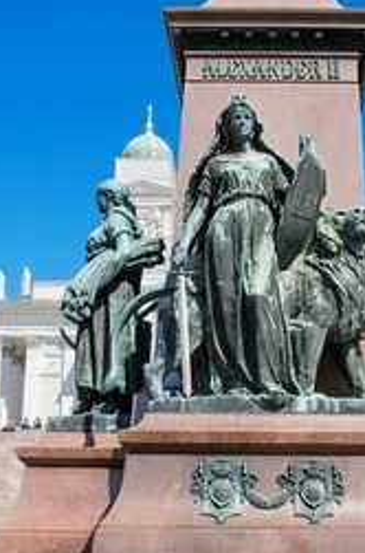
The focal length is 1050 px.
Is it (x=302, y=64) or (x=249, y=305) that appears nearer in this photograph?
(x=249, y=305)

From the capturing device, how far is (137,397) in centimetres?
901

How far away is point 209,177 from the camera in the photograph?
894cm

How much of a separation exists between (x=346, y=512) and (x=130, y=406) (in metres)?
2.90

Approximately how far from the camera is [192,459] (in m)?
7.67

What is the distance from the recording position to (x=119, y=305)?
989cm

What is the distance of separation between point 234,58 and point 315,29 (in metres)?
0.83

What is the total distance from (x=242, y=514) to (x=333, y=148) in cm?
391

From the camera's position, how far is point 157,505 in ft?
24.8

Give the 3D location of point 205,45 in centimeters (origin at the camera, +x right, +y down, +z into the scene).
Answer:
(23, -223, 1029)

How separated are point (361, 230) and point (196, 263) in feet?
4.69

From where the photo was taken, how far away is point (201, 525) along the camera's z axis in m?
7.39

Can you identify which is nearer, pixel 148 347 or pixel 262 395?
pixel 262 395

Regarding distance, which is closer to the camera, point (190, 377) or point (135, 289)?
point (190, 377)

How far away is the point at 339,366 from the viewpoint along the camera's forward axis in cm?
862

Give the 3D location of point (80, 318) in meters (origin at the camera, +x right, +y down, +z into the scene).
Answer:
(-0.94, 0.39, 9.89)

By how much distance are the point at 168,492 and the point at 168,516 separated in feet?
0.65

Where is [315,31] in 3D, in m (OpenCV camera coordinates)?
(1.29, -2.35, 10.15)

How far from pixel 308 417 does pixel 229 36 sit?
413 cm

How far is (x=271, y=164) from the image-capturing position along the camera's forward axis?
894cm

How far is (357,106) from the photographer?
32.7 ft
